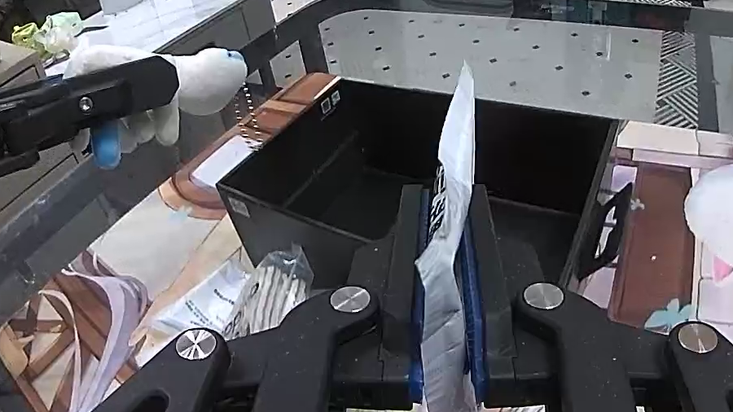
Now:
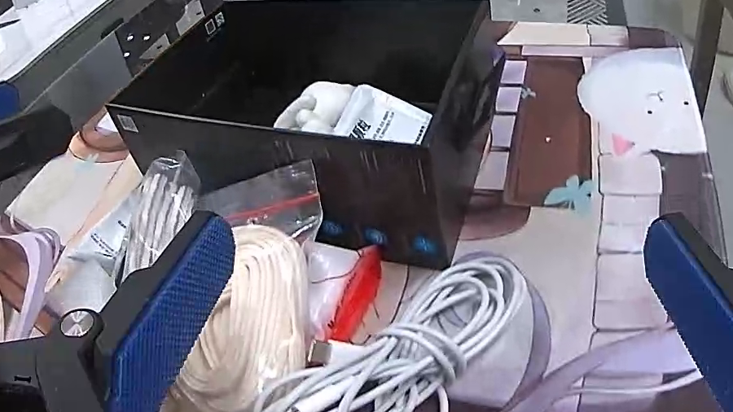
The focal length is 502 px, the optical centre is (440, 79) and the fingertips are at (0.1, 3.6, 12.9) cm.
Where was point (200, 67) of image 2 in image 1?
[313, 145]
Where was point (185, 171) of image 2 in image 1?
[300, 266]
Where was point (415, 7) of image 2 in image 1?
[545, 119]
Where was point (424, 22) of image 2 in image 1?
[554, 135]
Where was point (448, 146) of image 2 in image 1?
[575, 286]
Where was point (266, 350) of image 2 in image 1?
out of view
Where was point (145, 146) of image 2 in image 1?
[256, 232]
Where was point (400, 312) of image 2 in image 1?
out of view
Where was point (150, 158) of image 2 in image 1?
[263, 248]
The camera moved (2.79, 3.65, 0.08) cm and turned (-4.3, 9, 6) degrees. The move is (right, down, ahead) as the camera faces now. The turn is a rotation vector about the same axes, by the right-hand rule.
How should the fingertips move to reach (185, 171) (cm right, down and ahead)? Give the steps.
In image 1: (300, 266)
Lens distortion: too large to triangulate
Depth by eye ≈ 20.6 cm
Right of the camera ≈ -11.7 cm
Down from the camera ≈ 4.2 cm
From the fingertips = (right, down, depth) − fingertips = (-11.7, 4.2, 20.6) − (0.1, 3.6, 12.9) = (-11.8, 0.6, 7.7) cm
Would closing now pinch that exact spot? no
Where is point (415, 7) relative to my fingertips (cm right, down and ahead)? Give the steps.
In image 1: (545, 119)
Lens distortion: small
Corrected for the turn = (545, 119) rotated by (4.3, -9, -6) degrees = (466, 74)
Disparity in y = 74 − 7 = 67 px
Pixels from centre = 74 − 79 = -5 px
Depth = (focal length × move down − pixels from centre × move ahead) ÷ disparity = (502 × 3.65 − (-5) × 0.08) ÷ 67 = (1832.3 − (-0.4)) ÷ 67 = 1832.7 ÷ 67 = 27.4 cm
Right of the camera = (x − centre x) × depth ÷ focal length = (415 − 440) × 27.4 ÷ 502 = -1.4 cm
Down from the camera = (y − centre y) × depth ÷ focal length = (7 − 79) × 27.4 ÷ 502 = -3.9 cm
From the fingertips = (right, down, depth) − fingertips = (-1.4, -3.9, 27.4) − (0.1, 3.6, 12.9) = (-1.5, -7.5, 14.5) cm
Would closing now pinch that exact spot? no
